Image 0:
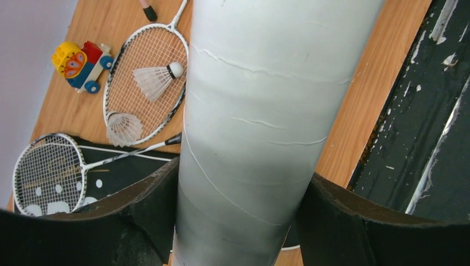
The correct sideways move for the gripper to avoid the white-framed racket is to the right.
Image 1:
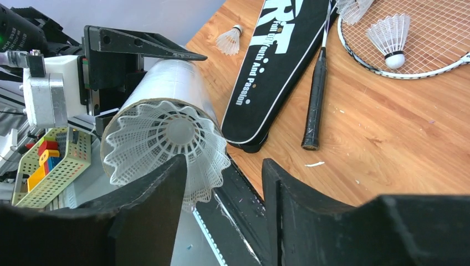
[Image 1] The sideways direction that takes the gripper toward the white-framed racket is right.
